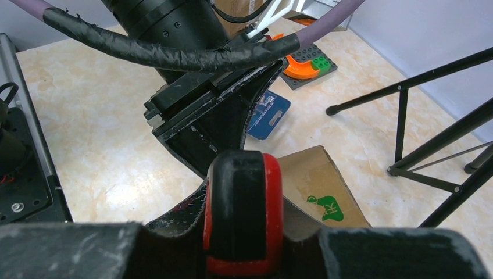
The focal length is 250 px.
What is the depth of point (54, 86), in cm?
46.6
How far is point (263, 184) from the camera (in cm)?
7.6
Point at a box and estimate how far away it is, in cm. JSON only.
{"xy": [238, 11], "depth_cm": 46.5}
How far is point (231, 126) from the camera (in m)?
0.17
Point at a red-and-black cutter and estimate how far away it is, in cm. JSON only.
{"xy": [243, 201], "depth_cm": 7.4}
